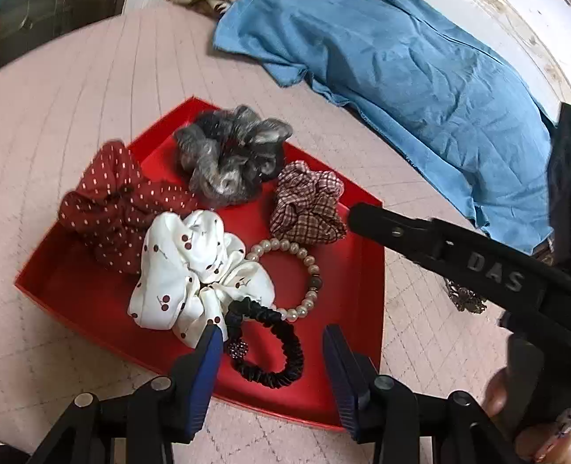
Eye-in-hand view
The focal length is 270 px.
camera range to the brown patterned accessory seen at (467, 298) (meters)	0.310
true distance the white cherry scrunchie seen at (192, 274) to the blue cloth seen at (386, 63) (meters)	0.522
the blue cloth seen at (386, 63) distance from lens (meters)	0.429
the checked scrunchie seen at (307, 204) range from camera (meters)	0.227
